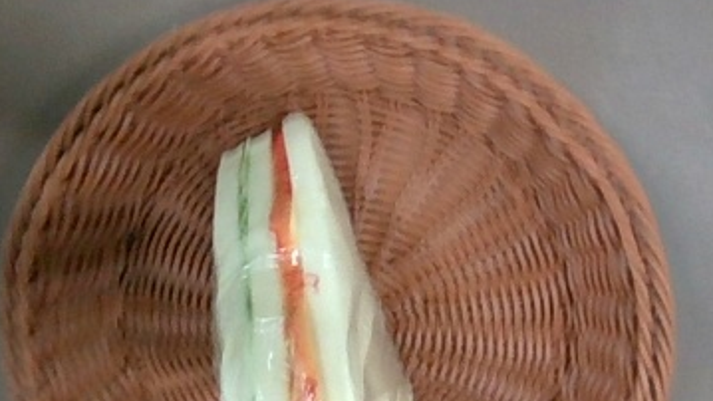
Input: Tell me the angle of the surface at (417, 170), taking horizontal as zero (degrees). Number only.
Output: 3
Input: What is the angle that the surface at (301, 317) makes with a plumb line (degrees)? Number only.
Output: 62
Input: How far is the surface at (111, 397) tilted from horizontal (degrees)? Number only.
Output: 54
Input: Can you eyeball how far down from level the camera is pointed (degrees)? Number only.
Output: 80
